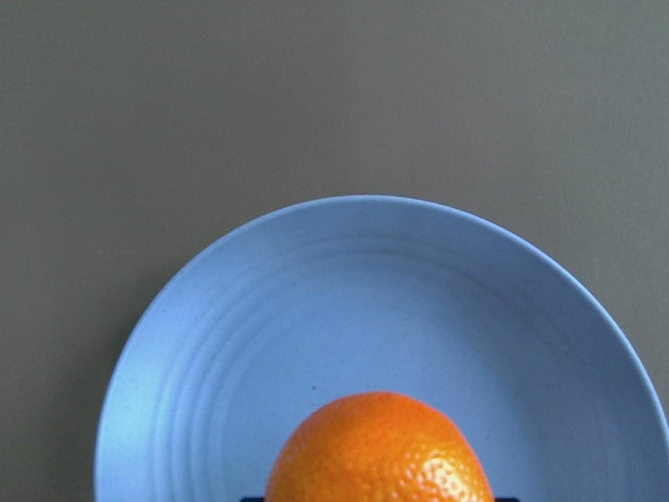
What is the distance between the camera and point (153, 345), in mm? 214 mm
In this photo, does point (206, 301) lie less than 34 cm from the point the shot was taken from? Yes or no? Yes
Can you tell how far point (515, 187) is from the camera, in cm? 21.8 cm
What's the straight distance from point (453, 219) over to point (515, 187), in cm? 4.8 cm
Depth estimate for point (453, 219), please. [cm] 19.0 cm
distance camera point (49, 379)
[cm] 24.7 cm
